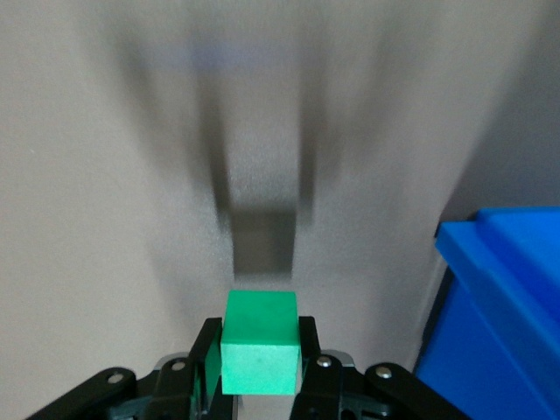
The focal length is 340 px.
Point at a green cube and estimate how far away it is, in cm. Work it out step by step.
Location: (259, 345)
Edge pixels: (260, 291), (260, 394)
Apparent size = 394 − 291 = 103 px
Physical size ≈ 4.6 cm
Depth = focal length × physical size / apparent size = 340 × 4.6 / 103 = 15.2 cm
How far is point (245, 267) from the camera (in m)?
0.21
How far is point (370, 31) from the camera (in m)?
0.14
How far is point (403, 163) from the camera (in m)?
0.18
